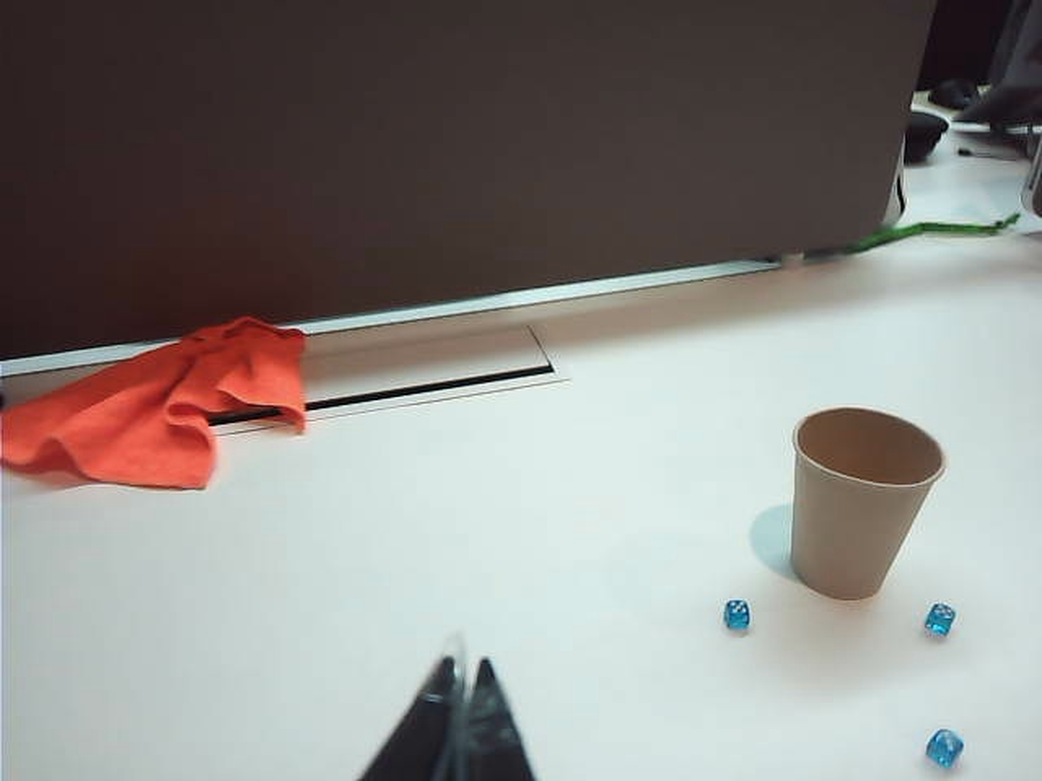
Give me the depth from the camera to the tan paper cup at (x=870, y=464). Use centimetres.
42.9 cm
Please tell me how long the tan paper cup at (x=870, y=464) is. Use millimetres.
106 mm
